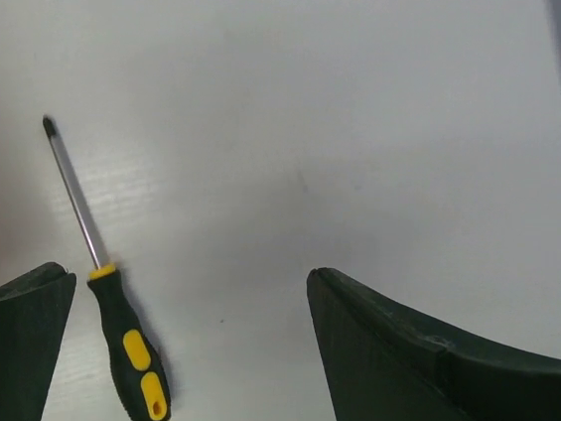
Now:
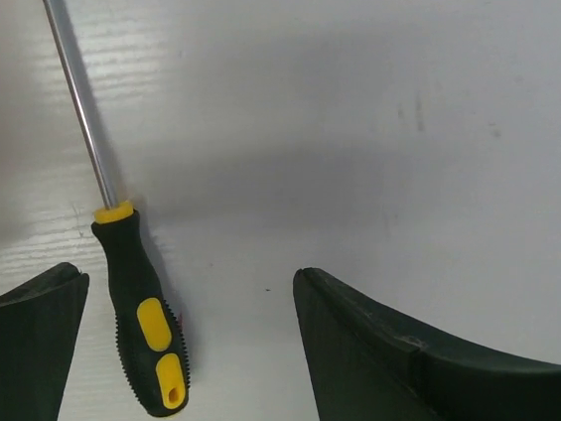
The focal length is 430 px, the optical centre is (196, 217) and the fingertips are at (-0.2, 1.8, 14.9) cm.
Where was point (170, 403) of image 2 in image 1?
[154, 415]
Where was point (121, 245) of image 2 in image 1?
[108, 294]
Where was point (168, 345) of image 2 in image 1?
[148, 365]
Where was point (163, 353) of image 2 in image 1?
[145, 372]
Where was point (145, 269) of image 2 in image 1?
[128, 311]
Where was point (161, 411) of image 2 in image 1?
out of view
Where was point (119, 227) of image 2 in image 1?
[105, 281]
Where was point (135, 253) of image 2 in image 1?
[119, 300]
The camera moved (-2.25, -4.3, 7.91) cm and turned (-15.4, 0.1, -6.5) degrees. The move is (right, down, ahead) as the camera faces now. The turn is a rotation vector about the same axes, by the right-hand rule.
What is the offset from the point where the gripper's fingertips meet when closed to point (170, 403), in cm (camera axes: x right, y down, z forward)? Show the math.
Same point in image 1: (154, 415)
Lens distortion: small
With the camera's turn undone = (154, 415) rotated by (15.4, -0.1, 6.5) degrees = (142, 282)
Shift in y = 282 − 403 = -121 px
Pixels from centre = 282 − 217 = 65 px
Depth = (focal length × move down − pixels from centre × move ahead) / shift = (430 × (-4.3) − 65 × 7.91) / (-121) = (-1849 − 514.15) / (-121) = -2363.15 / (-121) = 19.5 cm
Right of the camera = (x − centre x) × depth / focal length = (170 − 196) × 19.5 / 430 = -1.2 cm
Down from the camera = (y − centre y) × depth / focal length = (403 − 217) × 19.5 / 430 = 8.4 cm
From the fingertips = (right, down, depth) − fingertips = (-1.2, 8.4, 19.5) − (-0.2, 1.8, 14.9) = (-1.0, 6.6, 4.6) cm
Is that point where the fingertips would close? no
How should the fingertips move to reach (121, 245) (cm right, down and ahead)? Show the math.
Same point in image 1: (108, 294)
Lens distortion: small
With the camera's turn undone = (108, 294) rotated by (15.4, -0.1, 6.5) degrees = (106, 167)
Shift in y = 167 − 245 = -78 px
Pixels from centre = 167 − 217 = -50 px
Depth = (focal length × move down − pixels from centre × move ahead) / shift = (430 × (-4.3) − (-50) × 7.91) / (-78) = (-1849 − (-395.5)) / (-78) = -1453.5 / (-78) = 18.6 cm
Right of the camera = (x − centre x) × depth / focal length = (121 − 196) × 18.6 / 430 = -3.2 cm
Down from the camera = (y − centre y) × depth / focal length = (245 − 217) × 18.6 / 430 = 1.2 cm
From the fingertips = (right, down, depth) − fingertips = (-3.2, 1.2, 18.6) − (-0.2, 1.8, 14.9) = (-3.0, -0.6, 3.7) cm
Is that point where the fingertips would close? no
